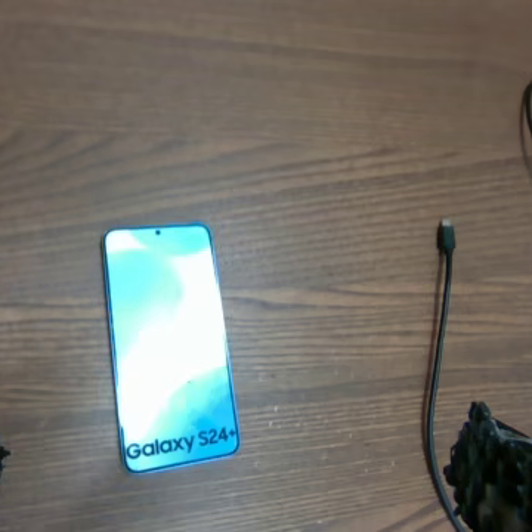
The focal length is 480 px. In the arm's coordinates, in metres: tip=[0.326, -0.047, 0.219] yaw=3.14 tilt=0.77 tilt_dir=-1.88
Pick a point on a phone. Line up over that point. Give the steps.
Phone: pixel (176, 404)
Going straight down, the gripper lands at: (132, 411)
Gap right in the image ≈ 0.028 m
Gap up in the image ≈ 0.005 m
Image right, in the arm's axes = (cos(yaw), sin(yaw)) = (cos(3.14), sin(3.14)) = (-1.000, 0.002)
Image up, in the arm's axes = (-sin(yaw), cos(yaw)) = (-0.002, -1.000)
Move = gap right * image right + gap up * image up = 0.028 * (-1.000, 0.002) + 0.005 * (-0.002, -1.000) = (-0.028, -0.005) m
New position = tip + move = (0.326, -0.047) + (-0.028, -0.005) = (0.298, -0.052) m
Distance to move = sqrt((-0.028)^2 + (-0.005)^2) = 0.028 m
Lined up to begin with (within 0.02 m)? 0.028 >= 0.02, so no
